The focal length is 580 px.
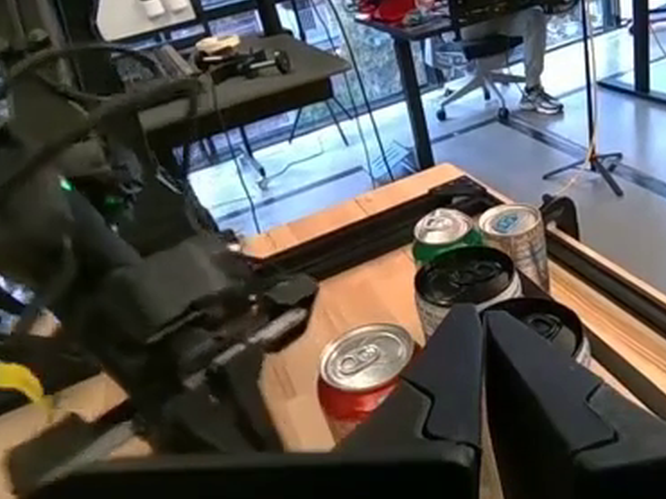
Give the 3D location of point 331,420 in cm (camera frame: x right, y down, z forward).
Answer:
(0.1, 8.8, 30.5)

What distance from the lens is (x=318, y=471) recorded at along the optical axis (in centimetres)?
3.6

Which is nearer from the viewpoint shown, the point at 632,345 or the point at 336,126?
the point at 632,345

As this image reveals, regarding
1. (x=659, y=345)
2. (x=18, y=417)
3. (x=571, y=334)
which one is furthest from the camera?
(x=18, y=417)

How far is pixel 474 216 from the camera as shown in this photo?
2.452ft

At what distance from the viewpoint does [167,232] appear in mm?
624

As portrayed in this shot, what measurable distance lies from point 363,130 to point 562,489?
3621 millimetres

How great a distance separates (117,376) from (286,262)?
42.6 centimetres

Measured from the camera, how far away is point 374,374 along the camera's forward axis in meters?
0.308

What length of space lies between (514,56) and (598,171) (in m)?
1.021

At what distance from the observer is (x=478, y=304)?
281mm

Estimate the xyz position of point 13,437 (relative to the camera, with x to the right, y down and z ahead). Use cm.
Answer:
(-30.4, 18.2, 63.3)

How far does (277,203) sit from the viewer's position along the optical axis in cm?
302.7

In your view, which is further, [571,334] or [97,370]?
[97,370]

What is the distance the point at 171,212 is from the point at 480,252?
0.394m

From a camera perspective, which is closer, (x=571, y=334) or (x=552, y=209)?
(x=571, y=334)

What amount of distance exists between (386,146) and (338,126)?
1.649 feet

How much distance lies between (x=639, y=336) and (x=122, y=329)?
41.9cm

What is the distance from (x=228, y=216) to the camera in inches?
120.13

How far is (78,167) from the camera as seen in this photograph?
36.6 cm

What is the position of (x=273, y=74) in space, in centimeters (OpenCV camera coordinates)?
(-10.3, -32.0, 108.8)

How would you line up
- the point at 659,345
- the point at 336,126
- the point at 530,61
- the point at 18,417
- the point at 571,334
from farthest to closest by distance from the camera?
the point at 336,126
the point at 530,61
the point at 18,417
the point at 659,345
the point at 571,334

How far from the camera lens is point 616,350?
486 mm
